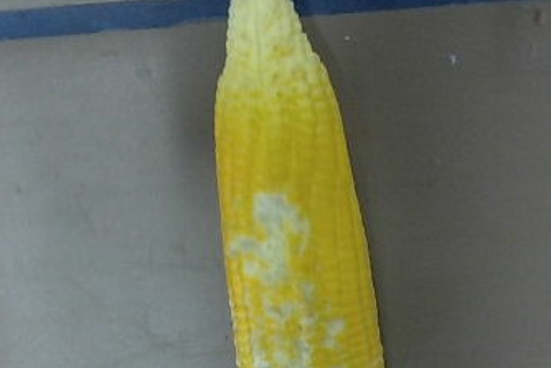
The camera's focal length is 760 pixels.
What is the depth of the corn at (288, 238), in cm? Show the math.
Real size ≈ 4.6 cm
Opposite edges: (225, 247), (362, 228)
Apparent size = √((362 − 225)² + (247 − 228)²) = 138 px
Depth = focal length × real size ÷ apparent size = 760 × 4.6 ÷ 138 = 25.3 cm
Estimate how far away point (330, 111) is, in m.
0.25
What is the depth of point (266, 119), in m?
0.24
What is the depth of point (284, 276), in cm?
24.5
